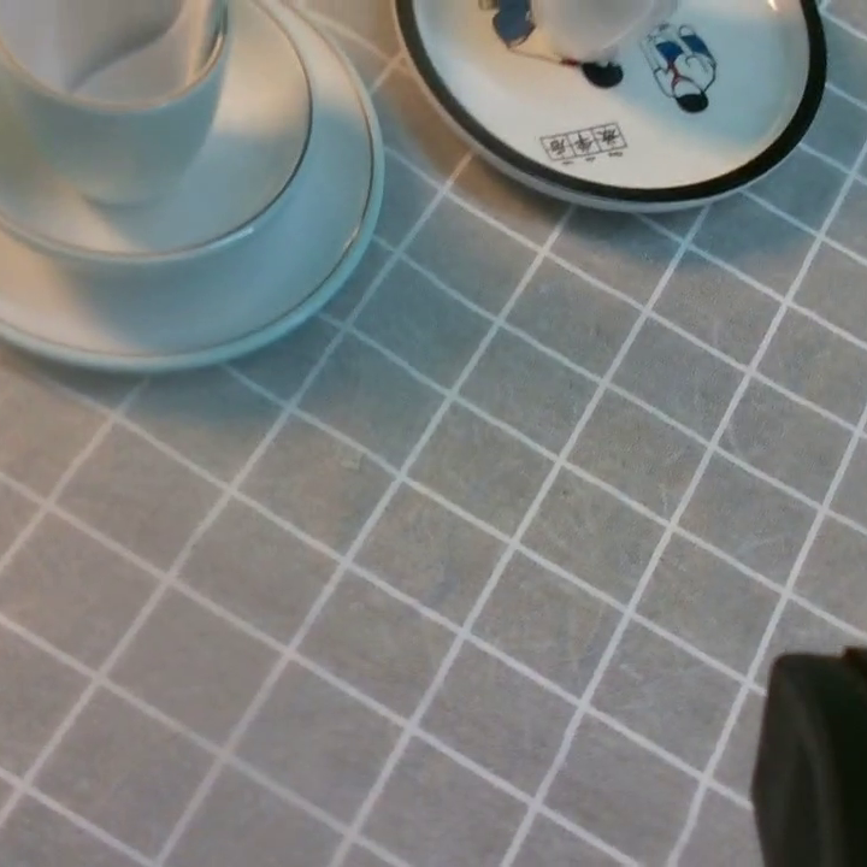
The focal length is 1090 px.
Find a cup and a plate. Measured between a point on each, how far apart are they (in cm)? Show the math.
Cup: at (112, 62), depth: about 35.5 cm
Plate: at (642, 134), depth: about 46.8 cm
Difference in the image plane: about 19.3 cm
Depth difference = 46.8 - 35.5 = 11.3 cm
Distance = sqrt(difference in the image plane^2 + depth difference^2) = sqrt(19.3^2 + 11.3^2) = 22.4 cm
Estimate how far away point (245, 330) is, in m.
0.395
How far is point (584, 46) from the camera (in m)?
0.461
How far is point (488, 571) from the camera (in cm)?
39.6
